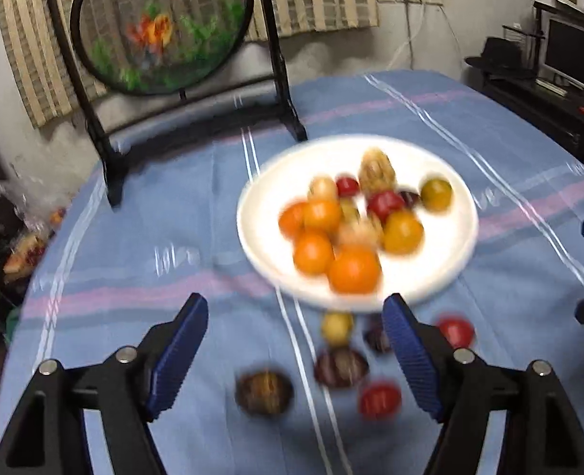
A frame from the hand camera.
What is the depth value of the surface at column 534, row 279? 21.9 centimeters.
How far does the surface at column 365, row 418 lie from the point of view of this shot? 18.4 centimeters.
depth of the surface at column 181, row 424 19.2 centimeters.
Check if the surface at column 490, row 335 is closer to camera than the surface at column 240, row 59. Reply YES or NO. YES.
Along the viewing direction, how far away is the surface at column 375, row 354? 21.8 centimeters.
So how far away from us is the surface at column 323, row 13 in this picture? 75.1 centimeters.
